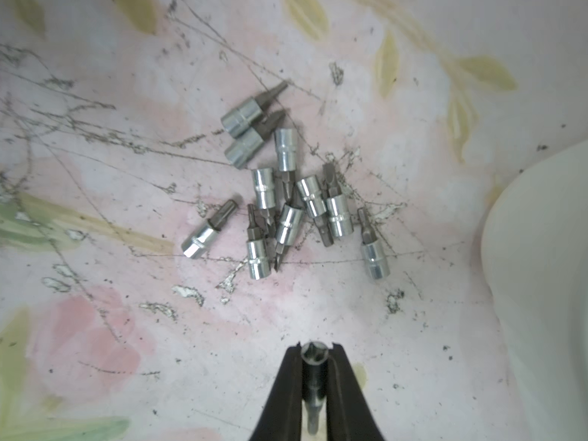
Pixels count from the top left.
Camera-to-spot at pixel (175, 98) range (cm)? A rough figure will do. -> The depth is 12cm.
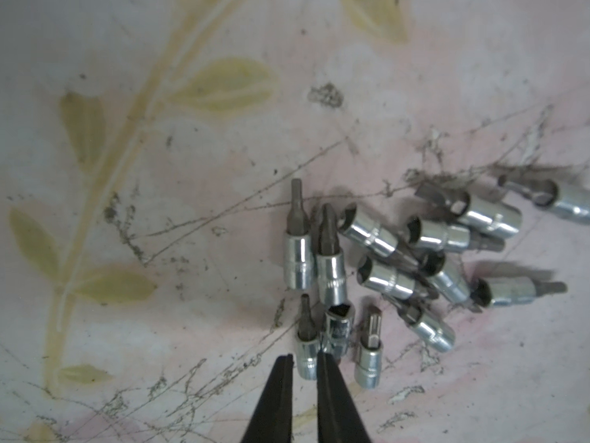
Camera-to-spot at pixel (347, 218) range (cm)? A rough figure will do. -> The depth is 8cm.
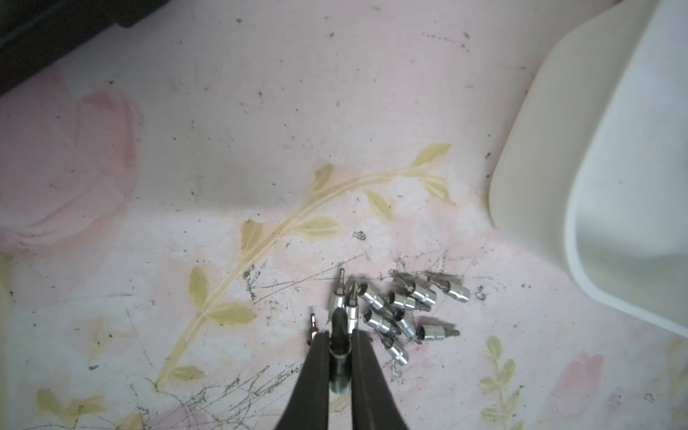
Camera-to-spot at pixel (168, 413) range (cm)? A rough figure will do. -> The depth is 16cm.
